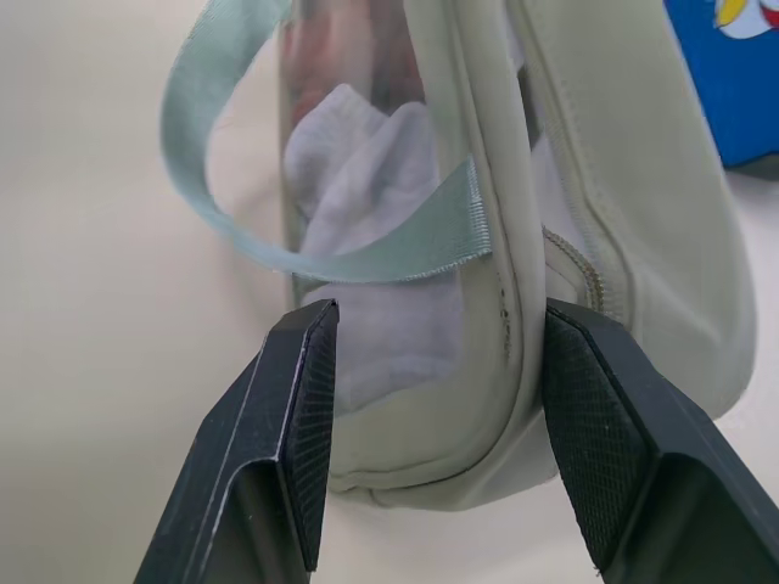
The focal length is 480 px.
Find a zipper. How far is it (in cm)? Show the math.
Location: (597, 291)
Edges: (559, 235), (603, 305)
Apparent size = √((603 − 559)² + (305 − 235)²) = 83 px
Real size ≈ 1.8 cm
Depth = focal length × real size / apparent size = 480 × 1.8 / 83 = 10.4 cm
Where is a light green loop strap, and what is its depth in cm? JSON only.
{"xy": [447, 231], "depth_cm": 9.6}
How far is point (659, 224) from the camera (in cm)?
10.6
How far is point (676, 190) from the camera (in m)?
0.108
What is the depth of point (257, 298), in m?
0.216
